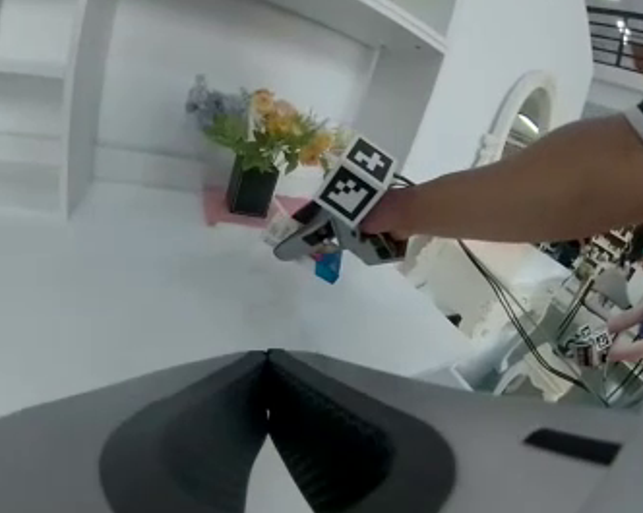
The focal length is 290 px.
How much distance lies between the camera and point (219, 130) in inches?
21.85

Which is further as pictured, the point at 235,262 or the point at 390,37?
the point at 390,37

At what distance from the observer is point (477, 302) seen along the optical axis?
1.065m

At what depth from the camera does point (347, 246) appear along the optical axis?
38.8cm

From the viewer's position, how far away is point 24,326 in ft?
0.728

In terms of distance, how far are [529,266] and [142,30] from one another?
1692 mm

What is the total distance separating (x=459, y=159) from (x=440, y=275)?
0.497m

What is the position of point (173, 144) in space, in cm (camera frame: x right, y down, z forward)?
(-35.9, -27.4, 61.8)

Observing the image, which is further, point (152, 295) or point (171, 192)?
point (171, 192)

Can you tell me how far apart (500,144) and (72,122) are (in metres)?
1.509

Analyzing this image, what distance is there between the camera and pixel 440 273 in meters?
1.212

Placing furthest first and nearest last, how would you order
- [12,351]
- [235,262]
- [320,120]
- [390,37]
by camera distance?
[320,120]
[390,37]
[235,262]
[12,351]

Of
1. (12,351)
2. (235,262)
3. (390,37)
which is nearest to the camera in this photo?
(12,351)

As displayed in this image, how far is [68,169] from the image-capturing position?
35.4 cm

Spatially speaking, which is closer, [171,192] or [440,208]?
[440,208]

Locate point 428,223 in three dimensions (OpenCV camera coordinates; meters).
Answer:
(0.125, -0.036, 0.336)

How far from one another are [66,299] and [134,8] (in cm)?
60.6

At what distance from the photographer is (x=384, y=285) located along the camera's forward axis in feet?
2.080

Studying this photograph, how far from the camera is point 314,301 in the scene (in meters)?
0.497

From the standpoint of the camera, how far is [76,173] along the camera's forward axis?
40.2 cm

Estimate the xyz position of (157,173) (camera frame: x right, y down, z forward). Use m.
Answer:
(-0.398, -0.200, 0.620)

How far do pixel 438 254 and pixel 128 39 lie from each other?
1.274 metres

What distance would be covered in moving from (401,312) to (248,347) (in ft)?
1.054
